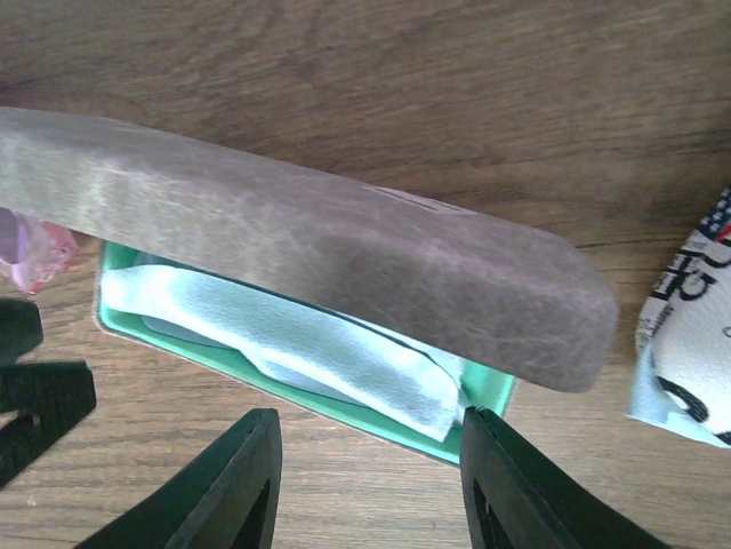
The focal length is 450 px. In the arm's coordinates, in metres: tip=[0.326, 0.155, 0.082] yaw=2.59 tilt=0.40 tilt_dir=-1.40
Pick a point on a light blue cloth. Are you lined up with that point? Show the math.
Light blue cloth: at (651, 405)
Where the gripper would land: (417, 351)
Offset right in the picture ≈ 0.067 m
Offset up in the picture ≈ -0.004 m
Picture right, in the arm's axes = (cos(yaw), sin(yaw)) = (cos(2.59), sin(2.59)) = (-0.852, 0.524)
Picture up, in the arm's axes = (-sin(yaw), cos(yaw)) = (-0.524, -0.852)
Move = offset right × picture right + offset up × picture up = 0.067 × (-0.852, 0.524) + (-0.004) × (-0.524, -0.852) = (-0.055, 0.039) m
New position = tip + move = (0.326, 0.155) + (-0.055, 0.039) = (0.271, 0.194) m
Length of the move = √((-0.055)² + 0.039²) = 0.067 m
Lined up (within 0.02 m)? 0.067 ≥ 0.02, so no
